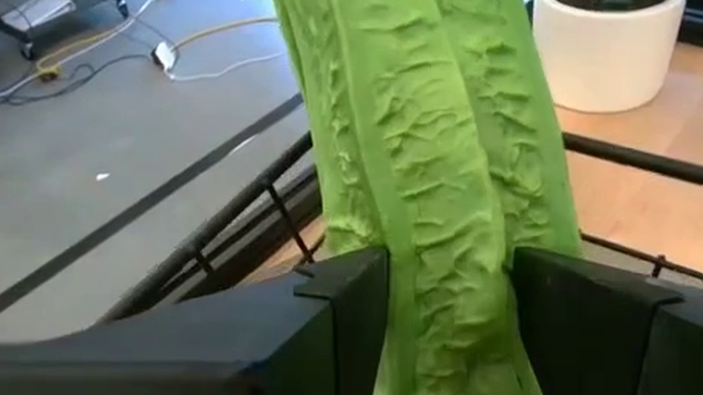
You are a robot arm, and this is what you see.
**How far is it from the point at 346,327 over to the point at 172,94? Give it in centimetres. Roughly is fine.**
roughly 251 centimetres

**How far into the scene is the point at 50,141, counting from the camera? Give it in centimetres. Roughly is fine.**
Its depth is about 226 centimetres.

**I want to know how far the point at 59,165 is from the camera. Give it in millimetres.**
It's 2111 millimetres away.

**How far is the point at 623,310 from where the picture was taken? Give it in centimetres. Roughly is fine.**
Maybe 6 centimetres.

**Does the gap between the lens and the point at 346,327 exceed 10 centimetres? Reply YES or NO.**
NO

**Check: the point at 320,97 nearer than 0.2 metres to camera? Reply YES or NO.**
YES

